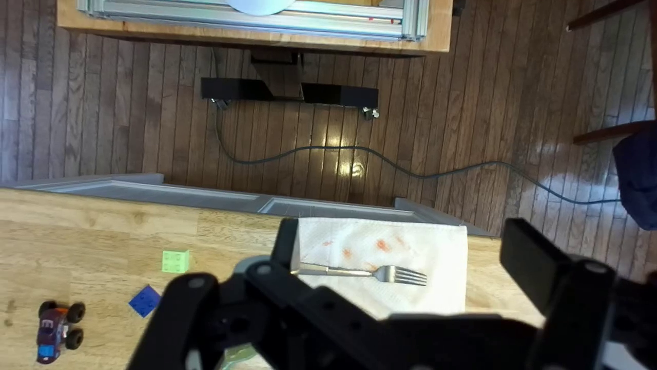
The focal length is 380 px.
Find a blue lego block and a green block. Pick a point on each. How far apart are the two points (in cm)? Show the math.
Blue lego block: at (145, 302), depth: about 55.9 cm
Green block: at (174, 258), depth: about 56.4 cm
Difference across the image: about 7.6 cm
Depth difference = 56.4 - 55.9 = 0.5 cm
Distance = sqrt(difference across the image^2 + depth difference^2) = sqrt(7.6^2 + 0.5^2) = 7.6 cm
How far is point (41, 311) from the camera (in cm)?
55.0
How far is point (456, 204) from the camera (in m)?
1.494
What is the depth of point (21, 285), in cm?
56.2
